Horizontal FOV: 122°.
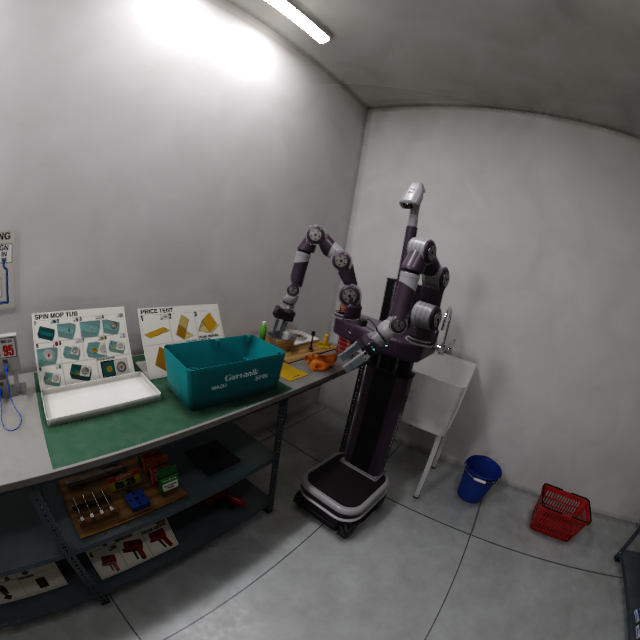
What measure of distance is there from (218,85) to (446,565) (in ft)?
9.175

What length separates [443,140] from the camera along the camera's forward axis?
189.6 cm

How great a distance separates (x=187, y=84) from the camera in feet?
3.384

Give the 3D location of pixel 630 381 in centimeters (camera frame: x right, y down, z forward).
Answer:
(212.7, 42.1, 124.0)

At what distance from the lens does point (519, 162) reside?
1.594 metres

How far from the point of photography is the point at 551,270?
1.579 m

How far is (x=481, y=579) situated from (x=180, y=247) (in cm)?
234.1

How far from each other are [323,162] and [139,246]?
4.682 feet

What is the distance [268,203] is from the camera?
67.11 inches

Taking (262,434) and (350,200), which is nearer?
(262,434)

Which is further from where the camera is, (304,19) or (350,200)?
(350,200)

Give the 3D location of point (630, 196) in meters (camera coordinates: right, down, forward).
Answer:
(2.099, -0.835, 1.122)

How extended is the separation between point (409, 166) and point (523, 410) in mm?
2035

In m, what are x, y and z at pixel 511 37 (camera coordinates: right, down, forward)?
(0.996, -1.469, 0.830)

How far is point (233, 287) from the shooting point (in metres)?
1.679

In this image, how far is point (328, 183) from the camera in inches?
82.46

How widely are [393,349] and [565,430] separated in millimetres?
1666

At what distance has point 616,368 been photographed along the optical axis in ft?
4.313

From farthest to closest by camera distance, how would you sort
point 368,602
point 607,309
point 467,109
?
point 467,109, point 607,309, point 368,602

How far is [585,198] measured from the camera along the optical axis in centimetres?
134.9

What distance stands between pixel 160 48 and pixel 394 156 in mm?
1877

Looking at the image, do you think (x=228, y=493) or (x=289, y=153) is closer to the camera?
(x=228, y=493)

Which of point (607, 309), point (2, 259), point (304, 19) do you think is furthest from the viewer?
point (607, 309)
